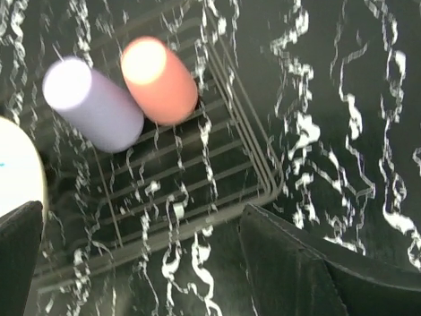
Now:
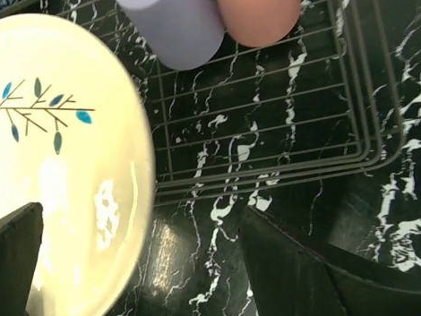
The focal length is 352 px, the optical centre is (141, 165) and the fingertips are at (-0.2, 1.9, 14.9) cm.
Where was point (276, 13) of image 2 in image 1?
[177, 98]
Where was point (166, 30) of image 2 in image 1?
[94, 122]
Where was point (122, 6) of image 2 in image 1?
[54, 110]
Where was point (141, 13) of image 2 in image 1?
[70, 113]
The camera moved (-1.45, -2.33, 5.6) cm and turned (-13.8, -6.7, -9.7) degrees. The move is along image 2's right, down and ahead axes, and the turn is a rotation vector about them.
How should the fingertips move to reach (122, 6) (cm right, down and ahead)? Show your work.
Same point in image 1: (54, 110)
Lens distortion: small, but the point shifts too little to triangulate reliably
Depth by eye ≈ 30.6 cm
Right of the camera = (x − centre x) × depth ÷ focal length = (122 − 141) × 30.6 ÷ 352 = -1.7 cm
Down from the camera = (y − centre y) × depth ÷ focal length = (6 − 165) × 30.6 ÷ 352 = -13.8 cm
From the fingertips = (right, down, depth) − fingertips = (-1.7, -13.8, 30.6) − (-0.2, 1.9, 14.9) = (-1.5, -15.7, 15.7) cm
Would the fingertips close on that exact spot? no
